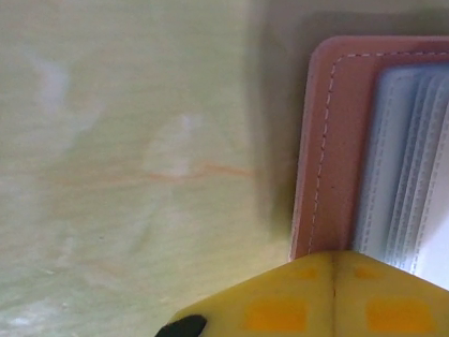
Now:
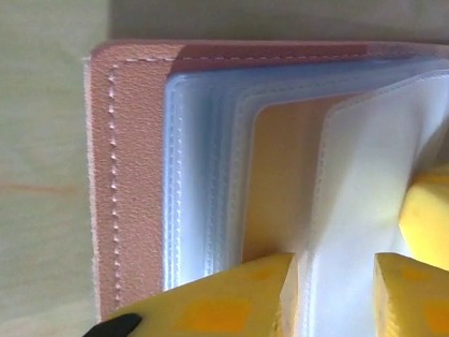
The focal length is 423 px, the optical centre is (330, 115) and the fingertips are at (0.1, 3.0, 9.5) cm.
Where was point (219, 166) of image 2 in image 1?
[413, 153]
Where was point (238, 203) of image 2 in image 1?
[423, 189]
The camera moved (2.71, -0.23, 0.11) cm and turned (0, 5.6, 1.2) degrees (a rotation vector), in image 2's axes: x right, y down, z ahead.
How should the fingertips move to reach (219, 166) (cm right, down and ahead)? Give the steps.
In image 1: (413, 153)
Lens distortion: small
Corrected for the turn = (413, 153) rotated by (0, -5.6, -1.2) degrees = (372, 151)
Parallax in x = 372 - 219 = 153 px
Pixels from centre = 372 - 330 = 42 px
Depth = (focal length · move right - pixels from centre · move ahead) / parallax = (423 · 2.71 - 42 · 0.11) / 153 = (1146.33 - 4.62) / 153 = 1141.71 / 153 = 7.5 cm
Right of the camera = (x - centre x) · depth / focal length = (219 - 330) · 7.5 / 423 = -2.0 cm
Down from the camera = (y - centre y) · depth / focal length = (166 - 115) · 7.5 / 423 = 0.9 cm
Offset = (right, down, depth) - fingertips = (-2.0, 0.9, 7.5) - (0.1, 3.0, 9.5) = (-2.1, -2.1, -2.0) cm
Between the fingers? no
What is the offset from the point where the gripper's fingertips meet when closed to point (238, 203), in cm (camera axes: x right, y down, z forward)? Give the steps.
In image 1: (423, 189)
Lens distortion: small
Corrected for the turn = (423, 189) rotated by (0, -5.6, -1.2) degrees = (382, 186)
Parallax in x = 382 - 238 = 144 px
Pixels from centre = 382 - 330 = 52 px
Depth = (focal length · move right - pixels from centre · move ahead) / parallax = (423 · 2.71 - 52 · 0.11) / 144 = (1146.33 - 5.72) / 144 = 1140.61 / 144 = 7.9 cm
Right of the camera = (x - centre x) · depth / focal length = (238 - 330) · 7.9 / 423 = -1.7 cm
Down from the camera = (y - centre y) · depth / focal length = (203 - 115) · 7.9 / 423 = 1.6 cm
Offset = (right, down, depth) - fingertips = (-1.7, 1.6, 7.9) - (0.1, 3.0, 9.5) = (-1.8, -1.4, -1.6) cm
Between the fingers? no
